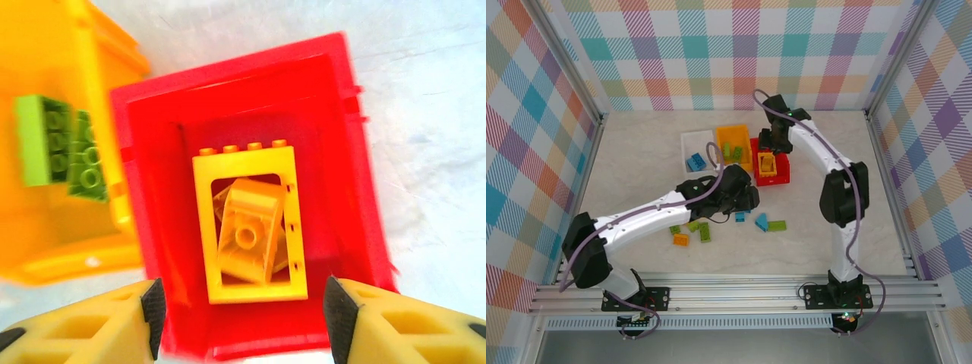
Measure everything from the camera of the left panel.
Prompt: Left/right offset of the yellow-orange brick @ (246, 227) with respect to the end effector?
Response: Right 0.3 centimetres.

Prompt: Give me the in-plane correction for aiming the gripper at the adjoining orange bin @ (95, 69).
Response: Left 7.6 centimetres, up 5.8 centimetres.

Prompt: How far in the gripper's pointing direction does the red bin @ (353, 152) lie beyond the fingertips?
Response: 6.3 centimetres.

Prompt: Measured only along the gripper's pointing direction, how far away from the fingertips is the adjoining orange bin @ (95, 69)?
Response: 9.5 centimetres.

